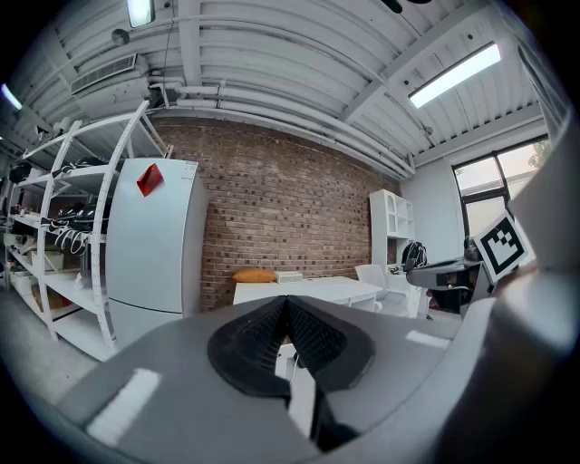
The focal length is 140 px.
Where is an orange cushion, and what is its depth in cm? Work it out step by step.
Position in the image: (246, 275)
Endpoints: (233, 275), (275, 275)
Size in pixels = 275 − 233 = 42 px
Physical size ≈ 36.2 cm
Distance from the camera = focal length × physical size / size in pixels = 140 × 36.2 / 42 = 120.7 cm
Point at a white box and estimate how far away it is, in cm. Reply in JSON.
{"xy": [288, 275], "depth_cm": 123.9}
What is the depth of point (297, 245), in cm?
149.1
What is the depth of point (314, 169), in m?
1.69
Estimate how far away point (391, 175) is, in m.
2.43
